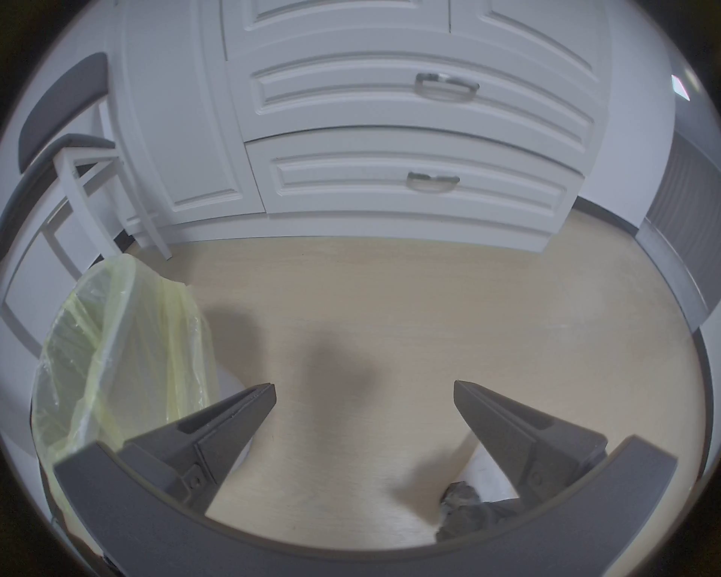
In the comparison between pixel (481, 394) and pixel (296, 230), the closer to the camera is pixel (481, 394).
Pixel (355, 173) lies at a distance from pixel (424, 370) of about 39.3cm.
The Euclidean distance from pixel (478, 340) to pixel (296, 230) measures 49.8cm.
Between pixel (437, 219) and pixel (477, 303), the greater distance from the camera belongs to pixel (437, 219).
